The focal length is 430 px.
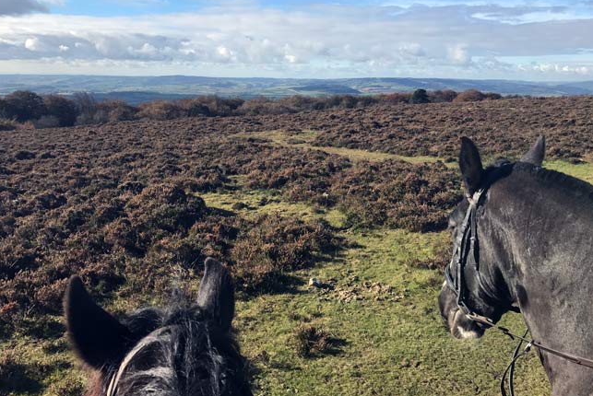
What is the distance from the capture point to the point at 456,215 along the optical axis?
2.95 metres

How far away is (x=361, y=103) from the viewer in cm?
4623

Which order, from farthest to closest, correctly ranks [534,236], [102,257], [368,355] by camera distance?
[102,257], [368,355], [534,236]

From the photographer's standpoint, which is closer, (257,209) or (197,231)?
(197,231)

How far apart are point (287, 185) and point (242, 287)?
23.0 ft

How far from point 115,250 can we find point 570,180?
842 centimetres

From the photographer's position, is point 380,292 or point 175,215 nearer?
point 380,292

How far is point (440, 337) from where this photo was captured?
577 centimetres

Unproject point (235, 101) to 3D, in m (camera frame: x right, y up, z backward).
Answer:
(-6.54, 10.38, -45.89)

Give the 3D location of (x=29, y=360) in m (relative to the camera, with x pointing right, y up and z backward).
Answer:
(-3.39, -2.07, -5.51)

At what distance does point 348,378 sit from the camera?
501 centimetres

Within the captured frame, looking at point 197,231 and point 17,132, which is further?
point 17,132

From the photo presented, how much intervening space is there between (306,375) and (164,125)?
29225mm

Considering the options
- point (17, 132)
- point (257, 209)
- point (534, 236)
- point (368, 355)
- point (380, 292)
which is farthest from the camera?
point (17, 132)

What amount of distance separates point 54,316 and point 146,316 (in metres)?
5.94

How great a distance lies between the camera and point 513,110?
98.3ft

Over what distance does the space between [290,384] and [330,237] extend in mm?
4709

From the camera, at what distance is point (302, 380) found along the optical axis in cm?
500

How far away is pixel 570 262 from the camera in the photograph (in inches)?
87.1

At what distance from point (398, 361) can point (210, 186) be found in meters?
10.2

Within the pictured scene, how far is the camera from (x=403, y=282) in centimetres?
745

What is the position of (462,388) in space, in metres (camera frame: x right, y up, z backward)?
(1.86, -2.13, -4.78)

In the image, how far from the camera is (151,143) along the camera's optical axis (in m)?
23.7
